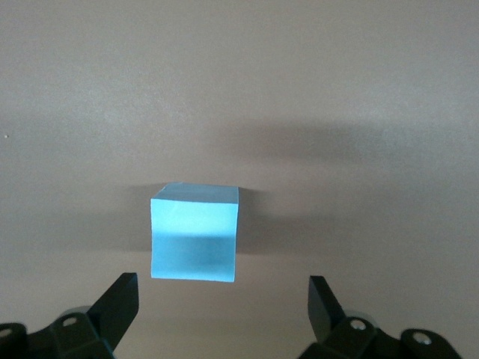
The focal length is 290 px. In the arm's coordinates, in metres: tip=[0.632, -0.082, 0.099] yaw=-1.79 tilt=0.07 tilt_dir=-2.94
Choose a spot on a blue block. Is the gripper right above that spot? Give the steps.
Blue block: at (193, 216)
Spot straight below the gripper: (225, 264)
Gap right in the image ≈ -0.021 m
Gap up in the image ≈ 0.034 m
Image right, in the arm's axes = (cos(yaw), sin(yaw)) = (cos(-1.79), sin(-1.79)) = (-0.217, -0.976)
Image up, in the arm's axes = (-sin(yaw), cos(yaw)) = (0.976, -0.217)
Move = gap right · image right + gap up · image up = -0.021 · (-0.217, -0.976) + 0.034 · (0.976, -0.217) = (0.038, 0.013) m
New position = tip + move = (0.632, -0.082) + (0.038, 0.013) = (0.670, -0.069) m
Distance to move = √(0.038² + 0.013²) = 0.040 m
Lined up (within 0.02 m)? 0.040 ≥ 0.02, so no
